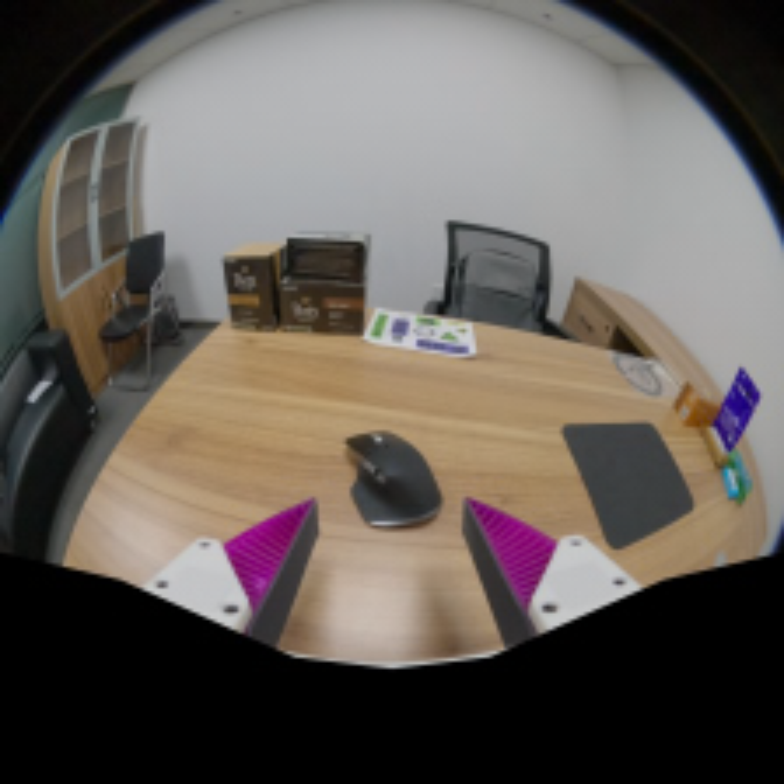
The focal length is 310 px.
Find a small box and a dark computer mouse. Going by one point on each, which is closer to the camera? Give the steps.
Small box: at (250, 271), depth ≈ 44.4 cm
Dark computer mouse: at (397, 484), depth ≈ 26.8 cm
Comparison: 26.8 < 44.4
Closer: dark computer mouse
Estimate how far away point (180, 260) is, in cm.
163.4
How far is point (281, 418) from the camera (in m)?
0.36
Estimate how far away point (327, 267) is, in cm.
46.2
